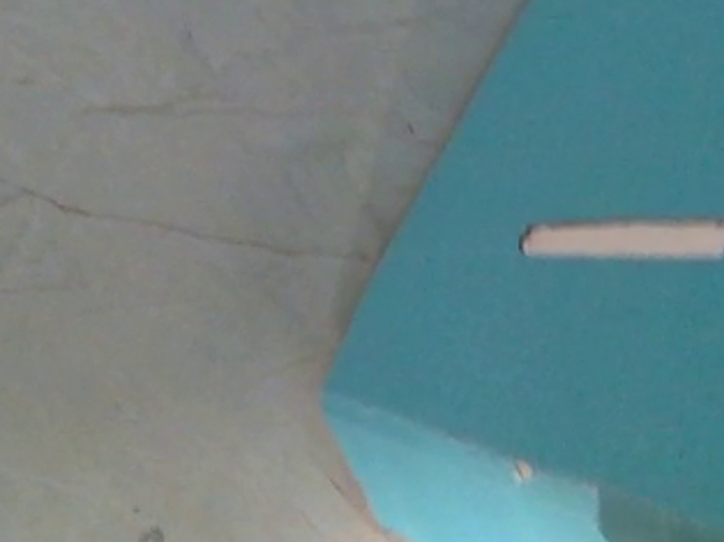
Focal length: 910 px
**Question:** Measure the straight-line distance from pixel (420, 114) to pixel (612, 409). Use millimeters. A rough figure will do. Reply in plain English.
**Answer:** Taking depth into account, pixel (420, 114) and pixel (612, 409) are 92 millimeters apart.

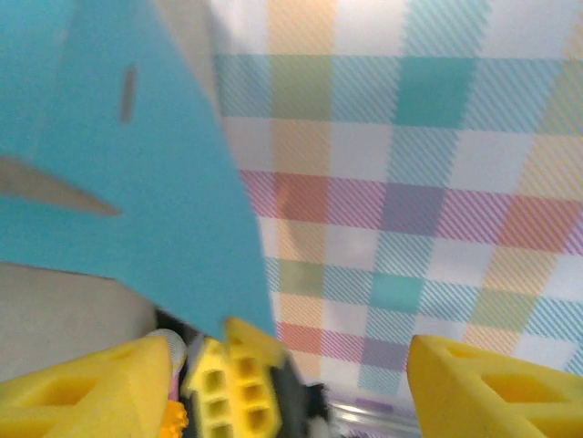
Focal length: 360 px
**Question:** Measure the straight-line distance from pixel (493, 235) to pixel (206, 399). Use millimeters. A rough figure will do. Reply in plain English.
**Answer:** Taking depth into account, pixel (493, 235) and pixel (206, 399) are 514 millimeters apart.

